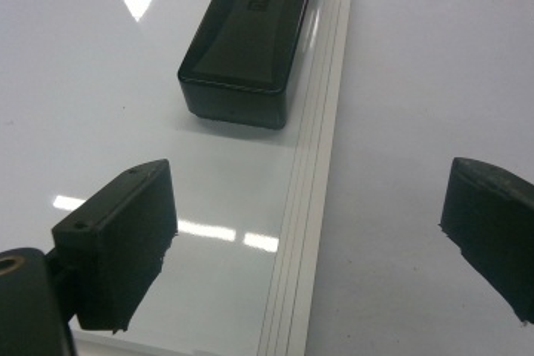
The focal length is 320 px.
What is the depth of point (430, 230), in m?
0.150
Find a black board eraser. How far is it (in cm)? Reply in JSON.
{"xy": [235, 76], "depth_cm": 14.4}
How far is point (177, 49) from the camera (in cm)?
19.6
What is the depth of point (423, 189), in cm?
16.0
